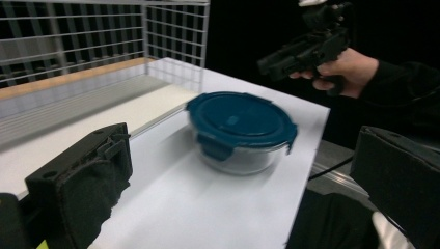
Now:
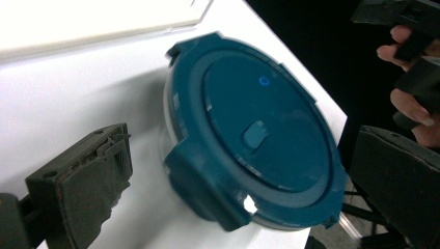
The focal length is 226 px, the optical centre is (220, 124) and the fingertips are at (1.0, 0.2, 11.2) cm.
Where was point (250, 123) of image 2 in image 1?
[229, 117]
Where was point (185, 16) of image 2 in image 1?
[190, 96]
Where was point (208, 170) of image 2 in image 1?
[211, 134]
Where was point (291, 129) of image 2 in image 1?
[252, 113]
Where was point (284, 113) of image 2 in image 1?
[249, 109]
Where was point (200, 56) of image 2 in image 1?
[200, 103]
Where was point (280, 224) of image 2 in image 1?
[258, 145]
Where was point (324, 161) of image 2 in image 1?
[278, 119]
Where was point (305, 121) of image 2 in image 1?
[262, 108]
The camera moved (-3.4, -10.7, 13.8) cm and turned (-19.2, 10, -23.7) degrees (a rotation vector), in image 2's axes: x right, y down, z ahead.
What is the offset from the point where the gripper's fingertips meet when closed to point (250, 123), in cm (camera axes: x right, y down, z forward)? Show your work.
Match in image 1: (229, 117)
Lens distortion: small
With the camera's turn undone = (229, 117) rotated by (19.2, -10, 23.7) degrees = (208, 35)
Shift in y = 35 - 123 = -88 px
Pixels from centre = 35 - 124 = -89 px
Depth = (focal length * move down - pixels from centre * move ahead) / shift = (226 * (-10.7) - (-89) * 13.8) / (-88) = (-2418.2 - (-1228.2)) / (-88) = -1190 / (-88) = 13.5 cm
Right of the camera = (x - centre x) * depth / focal length = (250 - 220) * 13.5 / 226 = 1.8 cm
Down from the camera = (y - centre y) * depth / focal length = (123 - 124) * 13.5 / 226 = -0.1 cm
Offset = (right, down, depth) - fingertips = (1.8, -0.1, 13.5) - (1.0, 0.2, 11.2) = (0.8, -0.3, 2.3) cm
Between the fingers? no
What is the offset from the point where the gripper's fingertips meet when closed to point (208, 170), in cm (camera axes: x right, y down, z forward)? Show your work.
Match in image 1: (211, 134)
Lens distortion: small
With the camera's turn undone = (211, 134) rotated by (19.2, -10, 23.7) degrees = (183, 44)
Shift in y = 44 - 170 = -126 px
Pixels from centre = 44 - 124 = -80 px
Depth = (focal length * move down - pixels from centre * move ahead) / shift = (226 * (-10.7) - (-80) * 13.8) / (-126) = (-2418.2 - (-1104)) / (-126) = -1314.2 / (-126) = 10.4 cm
Right of the camera = (x - centre x) * depth / focal length = (208 - 220) * 10.4 / 226 = -0.6 cm
Down from the camera = (y - centre y) * depth / focal length = (170 - 124) * 10.4 / 226 = 2.1 cm
Offset = (right, down, depth) - fingertips = (-0.6, 2.1, 10.4) - (1.0, 0.2, 11.2) = (-1.6, 1.9, -0.8) cm
Between the fingers? maybe
